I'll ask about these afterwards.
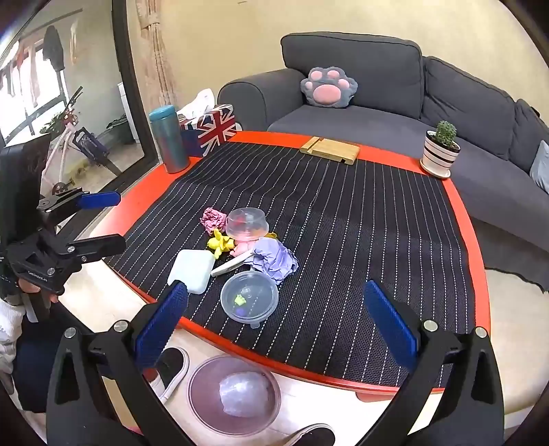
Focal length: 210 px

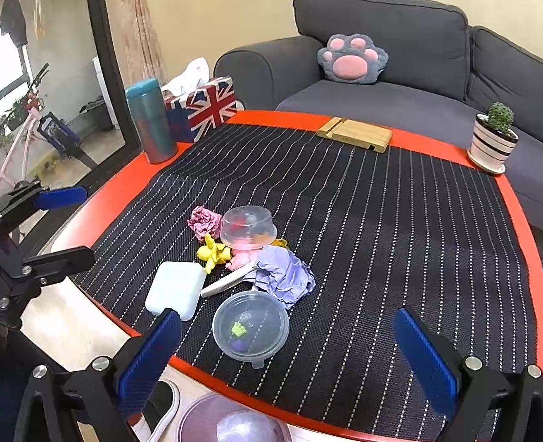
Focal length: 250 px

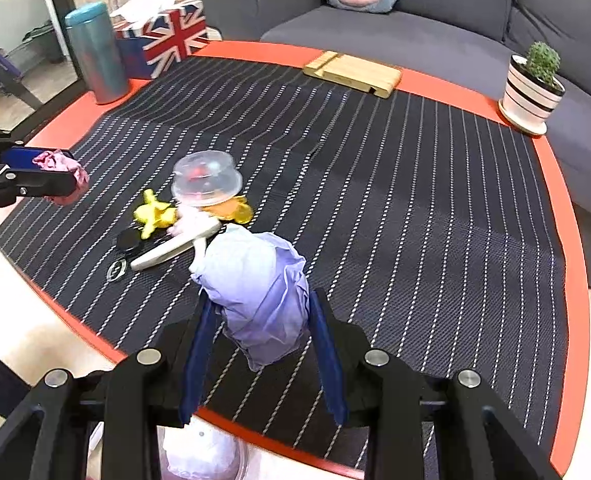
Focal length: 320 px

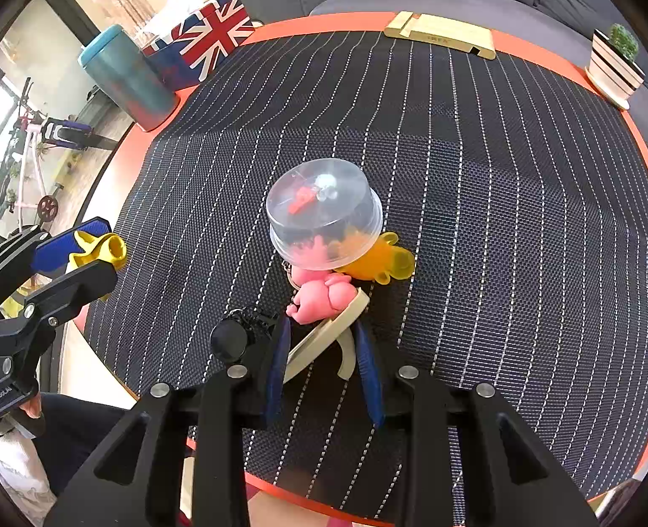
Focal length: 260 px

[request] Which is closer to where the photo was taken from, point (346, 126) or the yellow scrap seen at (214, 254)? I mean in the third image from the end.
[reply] yellow scrap seen at (214, 254)
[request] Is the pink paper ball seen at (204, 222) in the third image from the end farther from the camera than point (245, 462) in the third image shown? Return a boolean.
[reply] False
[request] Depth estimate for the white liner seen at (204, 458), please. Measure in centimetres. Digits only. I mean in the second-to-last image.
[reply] 47.5
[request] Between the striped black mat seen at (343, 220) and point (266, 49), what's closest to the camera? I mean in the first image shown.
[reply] striped black mat seen at (343, 220)
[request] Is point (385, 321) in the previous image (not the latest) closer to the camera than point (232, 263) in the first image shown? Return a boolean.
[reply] True
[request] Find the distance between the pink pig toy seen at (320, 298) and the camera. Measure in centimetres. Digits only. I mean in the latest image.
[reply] 12.1
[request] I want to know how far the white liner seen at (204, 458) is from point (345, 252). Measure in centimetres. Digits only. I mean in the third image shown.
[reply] 50.9
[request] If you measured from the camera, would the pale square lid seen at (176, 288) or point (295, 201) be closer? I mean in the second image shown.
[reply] pale square lid seen at (176, 288)
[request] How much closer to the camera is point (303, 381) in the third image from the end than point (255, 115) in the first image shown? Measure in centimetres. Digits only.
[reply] 55.4
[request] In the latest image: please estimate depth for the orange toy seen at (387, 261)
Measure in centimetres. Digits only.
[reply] 12.2
